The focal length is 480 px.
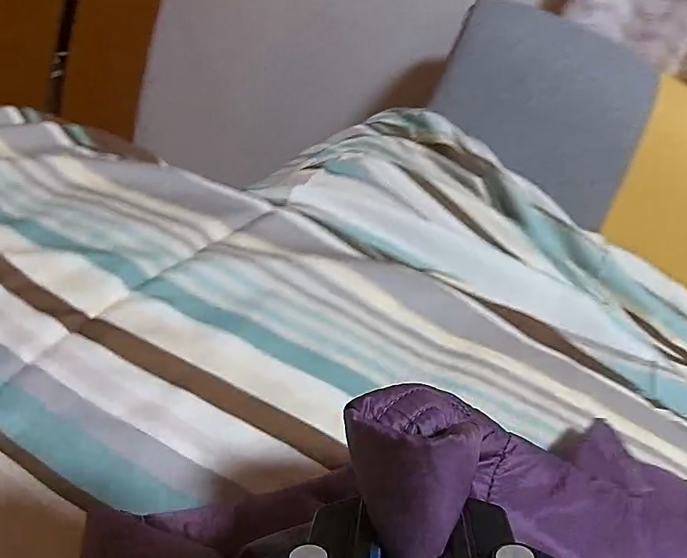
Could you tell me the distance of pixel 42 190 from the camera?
13.72 inches

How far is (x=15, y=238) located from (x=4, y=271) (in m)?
0.04

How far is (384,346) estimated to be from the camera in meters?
0.30

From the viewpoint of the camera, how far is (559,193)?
80.5cm

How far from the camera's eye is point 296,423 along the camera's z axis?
0.767ft

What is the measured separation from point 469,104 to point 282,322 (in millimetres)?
683

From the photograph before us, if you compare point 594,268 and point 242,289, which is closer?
point 242,289

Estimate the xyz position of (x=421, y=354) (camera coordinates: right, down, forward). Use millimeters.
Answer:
(51, 49, 311)

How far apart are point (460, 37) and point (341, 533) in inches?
36.12

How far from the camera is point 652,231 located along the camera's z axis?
2.526 feet

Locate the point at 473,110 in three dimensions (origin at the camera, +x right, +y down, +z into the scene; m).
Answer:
(0.226, -0.311, 0.822)

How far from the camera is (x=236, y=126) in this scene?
4.502 ft

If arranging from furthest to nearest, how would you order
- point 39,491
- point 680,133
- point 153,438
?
1. point 680,133
2. point 153,438
3. point 39,491

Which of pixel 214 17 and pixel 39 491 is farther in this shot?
pixel 214 17

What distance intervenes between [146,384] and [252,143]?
4.082ft

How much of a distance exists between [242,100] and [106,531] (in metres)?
1.35

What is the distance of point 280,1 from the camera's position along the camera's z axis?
3.845 ft

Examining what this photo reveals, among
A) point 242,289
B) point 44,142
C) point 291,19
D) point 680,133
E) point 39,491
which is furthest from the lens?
point 291,19

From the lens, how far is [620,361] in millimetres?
438

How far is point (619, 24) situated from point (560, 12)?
13.6 cm

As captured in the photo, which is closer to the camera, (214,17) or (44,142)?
(44,142)

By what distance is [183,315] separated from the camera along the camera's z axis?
0.905 ft

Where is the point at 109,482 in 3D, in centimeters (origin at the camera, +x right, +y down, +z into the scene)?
(-10.3, 8.2, 17.7)
